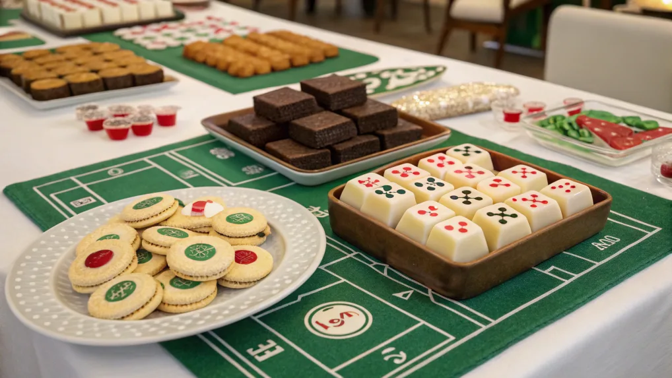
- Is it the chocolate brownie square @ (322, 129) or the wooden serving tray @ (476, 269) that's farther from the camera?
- The chocolate brownie square
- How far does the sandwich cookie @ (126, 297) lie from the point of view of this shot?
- 31.0 inches
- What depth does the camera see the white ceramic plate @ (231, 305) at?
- 31.4 inches
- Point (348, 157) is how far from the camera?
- 42.2 inches
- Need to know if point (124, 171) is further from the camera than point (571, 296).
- Yes
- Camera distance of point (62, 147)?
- 46.6 inches
